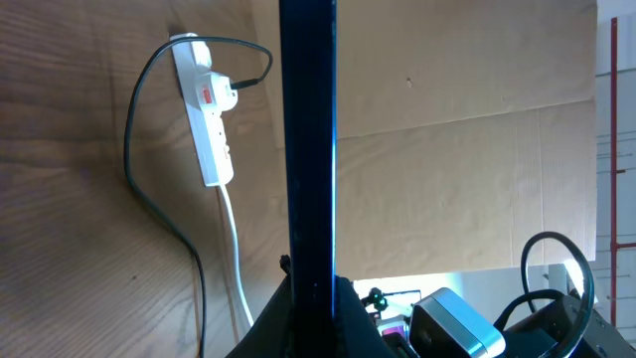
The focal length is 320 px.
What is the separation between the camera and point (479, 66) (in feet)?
2.58

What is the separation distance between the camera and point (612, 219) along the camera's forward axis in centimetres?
307.4

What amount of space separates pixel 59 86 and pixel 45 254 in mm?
128

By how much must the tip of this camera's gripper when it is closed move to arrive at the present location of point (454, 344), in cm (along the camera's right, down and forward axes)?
(6.7, 4.8, 6.3)

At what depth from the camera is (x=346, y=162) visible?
0.89 metres

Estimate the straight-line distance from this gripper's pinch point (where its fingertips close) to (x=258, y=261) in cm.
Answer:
57.0

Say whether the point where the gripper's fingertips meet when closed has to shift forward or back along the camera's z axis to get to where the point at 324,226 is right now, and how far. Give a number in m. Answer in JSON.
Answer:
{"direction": "back", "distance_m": 0.029}

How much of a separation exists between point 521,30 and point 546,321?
77.5cm

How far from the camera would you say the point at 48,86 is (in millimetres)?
240

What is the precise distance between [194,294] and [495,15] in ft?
2.81

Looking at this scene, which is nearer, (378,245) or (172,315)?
(172,315)

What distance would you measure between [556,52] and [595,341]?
0.78 meters

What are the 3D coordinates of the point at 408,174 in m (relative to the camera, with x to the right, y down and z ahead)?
(0.237, -0.013, 0.867)

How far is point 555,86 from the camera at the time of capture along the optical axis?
76.8cm

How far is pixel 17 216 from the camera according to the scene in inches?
8.15

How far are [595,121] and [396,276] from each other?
2.080ft

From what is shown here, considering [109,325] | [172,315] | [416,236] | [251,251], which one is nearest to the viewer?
[109,325]

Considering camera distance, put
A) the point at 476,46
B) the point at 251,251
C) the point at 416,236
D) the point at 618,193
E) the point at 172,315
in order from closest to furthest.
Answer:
the point at 172,315 < the point at 251,251 < the point at 476,46 < the point at 416,236 < the point at 618,193

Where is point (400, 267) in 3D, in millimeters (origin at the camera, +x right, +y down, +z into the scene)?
(230, 250, 921)

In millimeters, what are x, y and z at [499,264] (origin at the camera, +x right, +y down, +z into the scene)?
(490, 232, 879)

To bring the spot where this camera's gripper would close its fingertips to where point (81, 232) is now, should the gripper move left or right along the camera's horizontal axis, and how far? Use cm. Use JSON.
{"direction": "left", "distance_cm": 18.8}

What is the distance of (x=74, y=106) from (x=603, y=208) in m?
4.07

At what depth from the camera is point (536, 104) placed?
784 millimetres

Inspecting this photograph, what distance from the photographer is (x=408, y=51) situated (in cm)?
80.3

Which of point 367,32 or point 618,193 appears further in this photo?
point 618,193

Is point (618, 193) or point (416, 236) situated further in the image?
point (618, 193)

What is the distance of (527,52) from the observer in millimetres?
762
